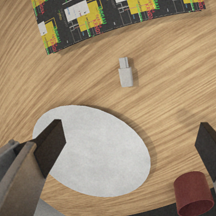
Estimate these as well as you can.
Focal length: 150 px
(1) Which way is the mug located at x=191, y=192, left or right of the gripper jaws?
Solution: For the mug located at x=191, y=192, it's right.
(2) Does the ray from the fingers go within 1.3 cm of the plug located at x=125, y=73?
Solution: no
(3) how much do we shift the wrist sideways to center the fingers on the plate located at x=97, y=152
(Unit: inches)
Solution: Maybe 2.6 in left.
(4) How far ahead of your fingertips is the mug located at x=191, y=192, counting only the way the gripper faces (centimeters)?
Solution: 7.3 cm ahead.
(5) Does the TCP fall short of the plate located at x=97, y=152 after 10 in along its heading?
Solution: no
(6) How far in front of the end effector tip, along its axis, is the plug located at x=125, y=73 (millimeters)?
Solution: Roughly 118 mm.
